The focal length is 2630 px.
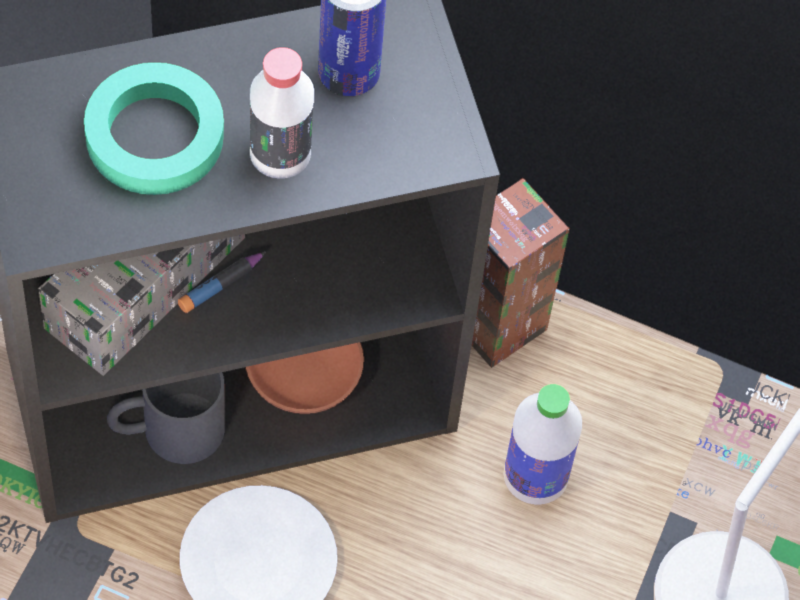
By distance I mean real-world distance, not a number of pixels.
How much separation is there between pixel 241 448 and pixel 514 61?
644 mm

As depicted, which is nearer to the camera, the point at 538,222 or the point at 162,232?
the point at 162,232

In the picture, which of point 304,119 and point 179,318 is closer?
point 304,119

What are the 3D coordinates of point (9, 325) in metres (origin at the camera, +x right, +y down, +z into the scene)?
(-0.348, 0.023, 2.345)

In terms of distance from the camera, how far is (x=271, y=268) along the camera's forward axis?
2.422 meters

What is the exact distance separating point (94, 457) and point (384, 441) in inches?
11.25

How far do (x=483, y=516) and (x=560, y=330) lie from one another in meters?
0.225

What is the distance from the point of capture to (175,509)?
2.575m

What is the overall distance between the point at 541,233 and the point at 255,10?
0.754 metres

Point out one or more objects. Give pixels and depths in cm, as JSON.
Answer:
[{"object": "plate", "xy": [258, 548], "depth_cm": 255.5}, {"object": "bottle", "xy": [542, 446], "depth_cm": 249.2}]

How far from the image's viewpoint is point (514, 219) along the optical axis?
2.513 meters

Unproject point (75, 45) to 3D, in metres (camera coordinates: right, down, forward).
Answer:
(-0.457, -0.358, 3.707)

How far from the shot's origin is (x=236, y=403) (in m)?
2.620

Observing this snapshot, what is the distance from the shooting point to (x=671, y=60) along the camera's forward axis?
286.7 cm

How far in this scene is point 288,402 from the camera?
261.5cm

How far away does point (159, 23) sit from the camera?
325.2cm

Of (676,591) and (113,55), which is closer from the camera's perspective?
(113,55)

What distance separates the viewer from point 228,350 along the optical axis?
7.803 feet
